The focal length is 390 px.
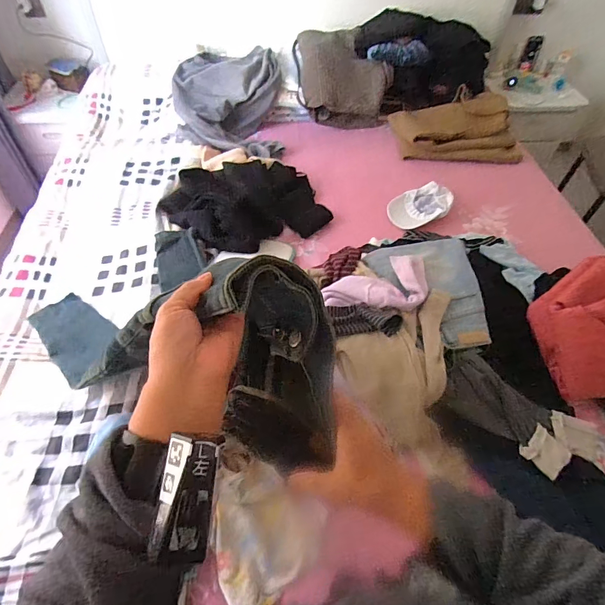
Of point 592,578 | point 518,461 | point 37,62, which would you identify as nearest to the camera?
point 592,578

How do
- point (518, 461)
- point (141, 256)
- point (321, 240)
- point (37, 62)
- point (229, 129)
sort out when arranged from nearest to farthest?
point (518, 461) < point (141, 256) < point (321, 240) < point (229, 129) < point (37, 62)

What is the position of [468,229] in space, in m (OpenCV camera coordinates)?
(0.543, -0.239, 1.266)

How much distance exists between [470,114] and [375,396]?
4.128 feet

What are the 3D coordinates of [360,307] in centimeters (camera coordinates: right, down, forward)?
(12.9, 1.1, 85.8)

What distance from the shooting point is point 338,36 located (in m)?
1.472

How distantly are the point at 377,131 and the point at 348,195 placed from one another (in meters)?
0.428

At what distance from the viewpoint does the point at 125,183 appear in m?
1.269

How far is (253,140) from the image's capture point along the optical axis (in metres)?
1.514

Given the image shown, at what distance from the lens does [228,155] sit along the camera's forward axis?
1.321m

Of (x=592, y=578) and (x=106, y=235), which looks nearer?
(x=592, y=578)

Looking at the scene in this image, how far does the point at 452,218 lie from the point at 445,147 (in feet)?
1.293

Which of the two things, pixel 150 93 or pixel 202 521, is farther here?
pixel 150 93

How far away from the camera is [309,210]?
4.137 ft

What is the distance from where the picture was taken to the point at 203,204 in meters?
1.107

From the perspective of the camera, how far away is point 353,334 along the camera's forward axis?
2.694 ft

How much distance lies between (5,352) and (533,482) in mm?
1142

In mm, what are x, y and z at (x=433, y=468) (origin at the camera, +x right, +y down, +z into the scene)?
(252, 319, 744)

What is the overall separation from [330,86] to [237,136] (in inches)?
16.57

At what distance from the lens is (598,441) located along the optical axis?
833 mm

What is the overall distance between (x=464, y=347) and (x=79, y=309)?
2.944 ft

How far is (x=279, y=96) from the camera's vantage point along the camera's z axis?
151.0cm

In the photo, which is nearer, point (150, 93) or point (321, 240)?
point (321, 240)
